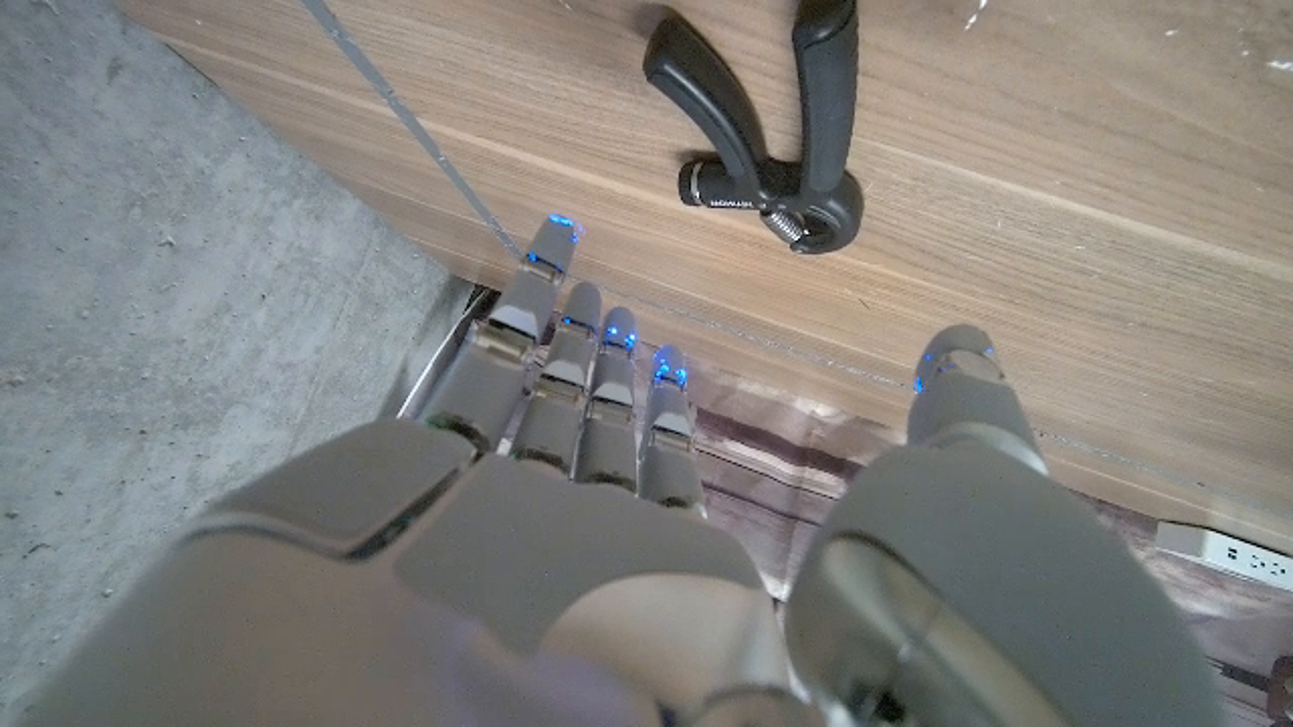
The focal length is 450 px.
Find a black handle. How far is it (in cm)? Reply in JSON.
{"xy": [823, 37], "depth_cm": 14.7}
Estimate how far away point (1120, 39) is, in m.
0.138
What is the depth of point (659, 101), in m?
0.228
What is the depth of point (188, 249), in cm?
42.2
